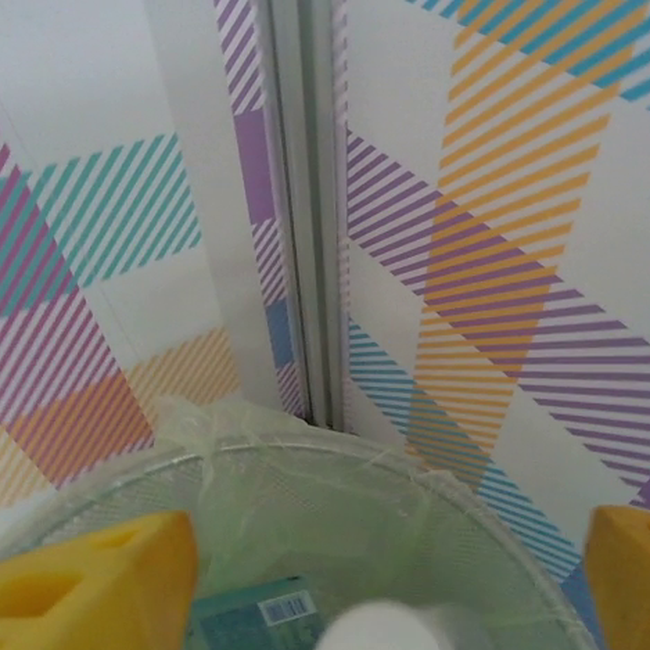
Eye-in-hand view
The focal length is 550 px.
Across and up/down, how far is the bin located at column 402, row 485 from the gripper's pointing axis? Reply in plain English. Move 0.3 inches to the right and 3.9 inches down.
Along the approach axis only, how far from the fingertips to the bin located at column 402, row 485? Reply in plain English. Around 4.9 inches to go.
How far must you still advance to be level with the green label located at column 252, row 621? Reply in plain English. Around 5.0 inches to go.
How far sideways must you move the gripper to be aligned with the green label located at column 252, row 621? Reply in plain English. 2.9 inches to the left, approximately.
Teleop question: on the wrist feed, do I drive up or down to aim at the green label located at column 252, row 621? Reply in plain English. Shift down.
